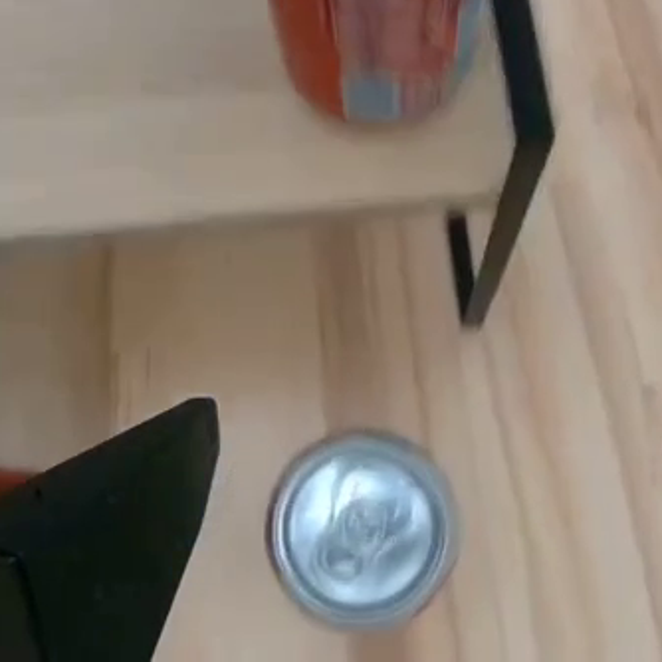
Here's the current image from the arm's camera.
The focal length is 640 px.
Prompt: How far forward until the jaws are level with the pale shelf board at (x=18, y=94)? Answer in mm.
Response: 148

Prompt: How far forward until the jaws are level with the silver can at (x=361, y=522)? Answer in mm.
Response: 73

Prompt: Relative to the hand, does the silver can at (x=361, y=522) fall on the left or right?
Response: left

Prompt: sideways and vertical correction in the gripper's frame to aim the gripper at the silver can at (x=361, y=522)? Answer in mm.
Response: left 19; down 81

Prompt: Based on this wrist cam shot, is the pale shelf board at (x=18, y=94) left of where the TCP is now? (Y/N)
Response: Y.

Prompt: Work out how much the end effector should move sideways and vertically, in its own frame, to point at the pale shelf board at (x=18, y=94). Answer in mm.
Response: left 145; up 48

